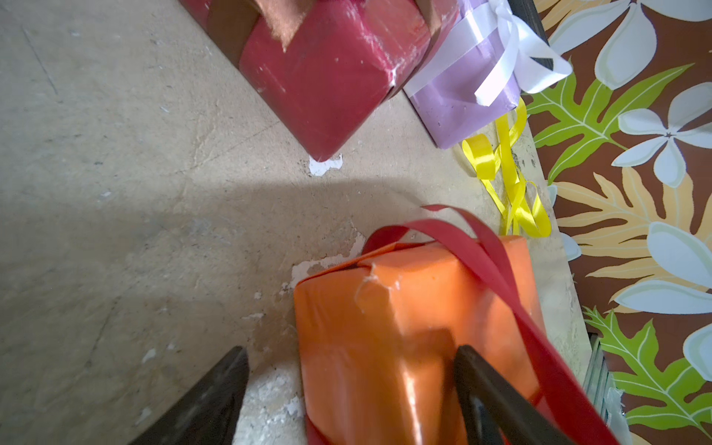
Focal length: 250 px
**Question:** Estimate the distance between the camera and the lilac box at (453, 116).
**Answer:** 237 mm.

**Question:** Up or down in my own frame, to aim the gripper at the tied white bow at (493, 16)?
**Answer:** Up.

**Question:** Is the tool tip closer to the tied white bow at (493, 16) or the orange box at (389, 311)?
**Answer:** The orange box.

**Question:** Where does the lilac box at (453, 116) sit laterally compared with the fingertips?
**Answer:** Right: 95 mm.

